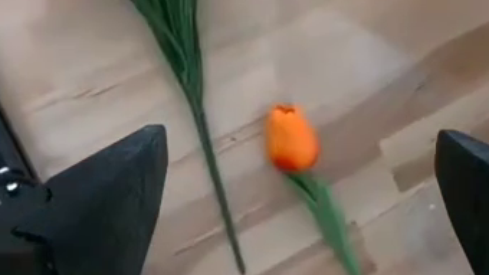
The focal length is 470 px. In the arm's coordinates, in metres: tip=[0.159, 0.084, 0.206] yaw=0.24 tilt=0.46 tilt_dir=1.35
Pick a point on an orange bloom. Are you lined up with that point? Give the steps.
Orange bloom: at (294, 146)
Going straight down, the gripper lands at: (216, 117)
Error right in the picture ≈ 0.047 m
Error up in the picture ≈ -0.018 m
Picture right, in the arm's axes = (cos(yaw), sin(yaw)) = (cos(0.24), sin(0.24)) = (0.971, 0.238)
Picture up, in the arm's axes = (-sin(yaw), cos(yaw)) = (-0.238, 0.971)
Move = error right × picture right + error up × picture up = 0.047 × (0.971, 0.238) + (-0.018) × (-0.238, 0.971) = (0.050, -0.006) m
New position = tip + move = (0.159, 0.084) + (0.050, -0.006) = (0.209, 0.078) m
Length of the move = √(0.050² + (-0.006)²) = 0.050 m
Lined up (within 0.02 m)? 0.050 ≥ 0.02, so no
